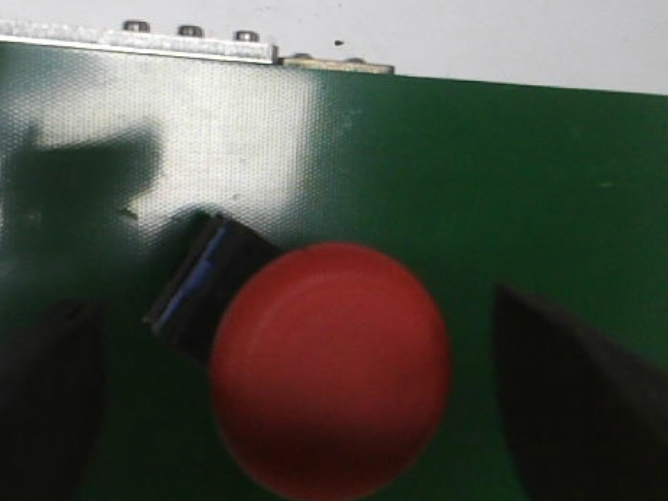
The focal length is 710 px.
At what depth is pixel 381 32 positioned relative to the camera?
0.845ft

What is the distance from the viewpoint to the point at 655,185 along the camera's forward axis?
211mm

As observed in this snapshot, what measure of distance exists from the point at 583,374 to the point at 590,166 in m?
0.12

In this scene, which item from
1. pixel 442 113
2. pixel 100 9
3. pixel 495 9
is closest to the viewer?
pixel 442 113

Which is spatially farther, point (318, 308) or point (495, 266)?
point (495, 266)

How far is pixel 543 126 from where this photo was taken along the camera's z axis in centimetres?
19.8

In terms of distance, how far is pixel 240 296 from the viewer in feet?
0.42

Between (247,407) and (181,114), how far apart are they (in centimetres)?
7.9

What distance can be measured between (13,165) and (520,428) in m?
0.12

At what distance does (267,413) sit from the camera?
0.12m

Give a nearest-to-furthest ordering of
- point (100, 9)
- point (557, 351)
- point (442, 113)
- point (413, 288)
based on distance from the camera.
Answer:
point (557, 351), point (413, 288), point (442, 113), point (100, 9)

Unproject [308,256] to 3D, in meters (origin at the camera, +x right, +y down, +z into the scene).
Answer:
(-0.005, 0.001, 0.124)

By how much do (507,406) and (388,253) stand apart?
71 mm

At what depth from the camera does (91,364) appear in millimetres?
114

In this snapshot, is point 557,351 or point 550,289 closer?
point 557,351

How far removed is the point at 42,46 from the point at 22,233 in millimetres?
43

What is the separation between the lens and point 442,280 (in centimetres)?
19.4

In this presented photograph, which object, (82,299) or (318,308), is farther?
(82,299)

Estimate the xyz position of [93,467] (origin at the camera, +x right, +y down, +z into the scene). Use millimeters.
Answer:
(-57, 51, 171)

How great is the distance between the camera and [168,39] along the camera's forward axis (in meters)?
0.17

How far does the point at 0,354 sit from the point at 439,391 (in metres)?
0.07

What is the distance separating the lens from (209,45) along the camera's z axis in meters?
0.17

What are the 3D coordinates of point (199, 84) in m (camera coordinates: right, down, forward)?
(-0.033, -0.041, 0.170)
